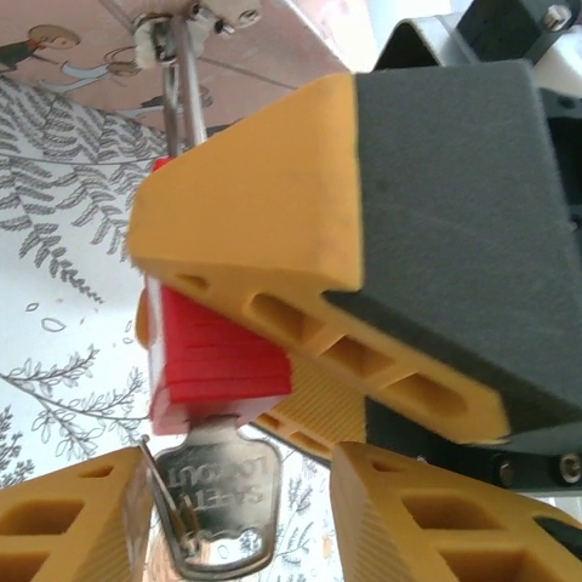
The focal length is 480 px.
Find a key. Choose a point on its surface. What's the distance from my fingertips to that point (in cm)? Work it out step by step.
Where the fingertips would meet: at (242, 469), depth ≈ 9.3 cm
Key: at (215, 484), depth ≈ 7.7 cm
Ahead = object depth - fingertip depth = 7.7 - 9.3 = -1.6 cm
Right of the fingertips ≈ -0.5 cm
Down from the fingertips ≈ -0.4 cm
Total distance = √(ahead² + right² + down²) = √((-1.6)² + (-0.5)² + (-0.4)²) = 1.7 cm
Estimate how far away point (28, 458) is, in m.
0.139
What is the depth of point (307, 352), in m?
0.072
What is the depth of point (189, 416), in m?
0.078
